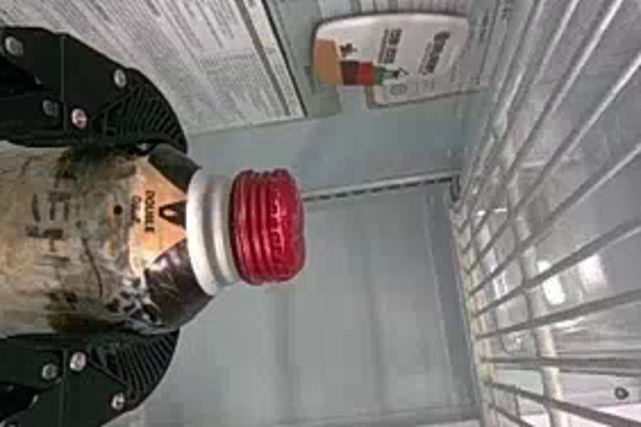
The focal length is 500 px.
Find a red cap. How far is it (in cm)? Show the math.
Position in the image: (264, 198)
Endpoints: (263, 172), (270, 281)
Size in pixels = √((270 − 263)² + (281 − 172)²) = 109 px
Actual size ≈ 3.1 cm
Depth = focal length × actual size / size in pixels = 500 × 3.1 / 109 = 14.2 cm
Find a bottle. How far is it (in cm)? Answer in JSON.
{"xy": [92, 239], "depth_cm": 13.1}
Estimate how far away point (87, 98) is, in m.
0.130
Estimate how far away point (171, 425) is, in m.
0.416
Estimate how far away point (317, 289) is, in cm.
42.9
